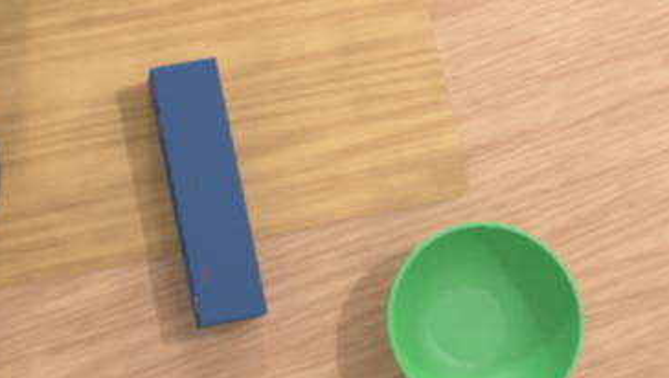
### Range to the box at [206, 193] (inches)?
33.0

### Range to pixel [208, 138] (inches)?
33.3

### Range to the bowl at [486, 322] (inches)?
35.2

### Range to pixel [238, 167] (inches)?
33.3

